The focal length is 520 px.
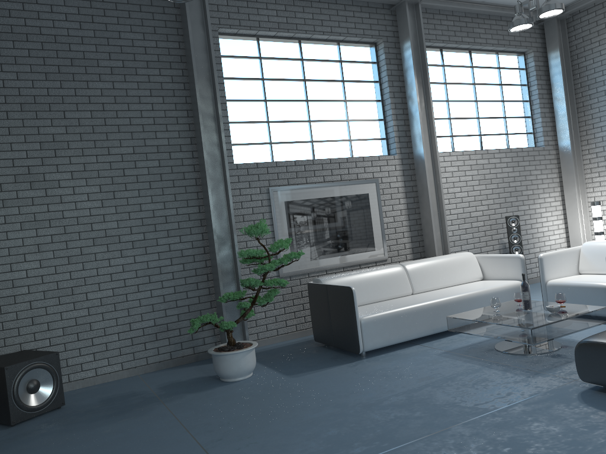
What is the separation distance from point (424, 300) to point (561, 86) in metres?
4.72

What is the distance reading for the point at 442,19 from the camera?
282 inches

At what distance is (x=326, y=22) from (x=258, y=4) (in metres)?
0.88

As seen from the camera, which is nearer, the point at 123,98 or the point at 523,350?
the point at 523,350

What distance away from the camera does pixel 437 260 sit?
5961 millimetres

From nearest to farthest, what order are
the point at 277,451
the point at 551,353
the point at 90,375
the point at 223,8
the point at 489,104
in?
the point at 277,451 < the point at 551,353 < the point at 90,375 < the point at 223,8 < the point at 489,104

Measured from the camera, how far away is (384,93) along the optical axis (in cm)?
678

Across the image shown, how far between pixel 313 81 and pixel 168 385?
3877mm

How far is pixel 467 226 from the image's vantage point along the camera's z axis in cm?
717

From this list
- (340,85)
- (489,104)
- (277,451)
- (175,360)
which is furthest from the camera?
(489,104)

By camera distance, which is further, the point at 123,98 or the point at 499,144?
the point at 499,144

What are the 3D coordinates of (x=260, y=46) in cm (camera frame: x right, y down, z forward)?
(-49, -211, 612)

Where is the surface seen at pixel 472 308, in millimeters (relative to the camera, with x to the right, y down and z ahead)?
(1707, 819, 5284)

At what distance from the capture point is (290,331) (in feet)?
19.3

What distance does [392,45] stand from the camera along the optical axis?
6.75 m

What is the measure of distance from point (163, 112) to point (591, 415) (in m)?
4.48

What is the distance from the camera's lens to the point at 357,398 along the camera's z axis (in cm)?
368

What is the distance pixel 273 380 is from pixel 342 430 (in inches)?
51.0

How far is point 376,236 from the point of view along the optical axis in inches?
254

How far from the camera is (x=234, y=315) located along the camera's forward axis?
17.6 ft

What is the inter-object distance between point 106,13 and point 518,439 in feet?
16.6

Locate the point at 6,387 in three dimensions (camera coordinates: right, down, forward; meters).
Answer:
(-2.24, 1.21, 3.95)

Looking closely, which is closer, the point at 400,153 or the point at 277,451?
the point at 277,451
